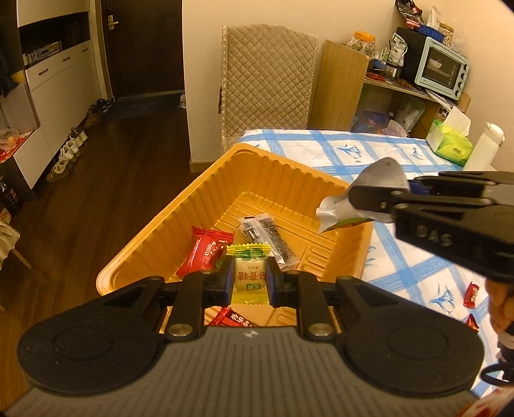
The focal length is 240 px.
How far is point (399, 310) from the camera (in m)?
0.061
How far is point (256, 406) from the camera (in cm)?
3.5
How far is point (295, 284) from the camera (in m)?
0.097
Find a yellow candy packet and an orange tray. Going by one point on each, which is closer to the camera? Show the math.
Yellow candy packet: at (250, 257), depth ≈ 14.9 cm
Orange tray: at (250, 181), depth ≈ 35.8 cm
Comparison: 14.9 < 35.8
Closer: yellow candy packet
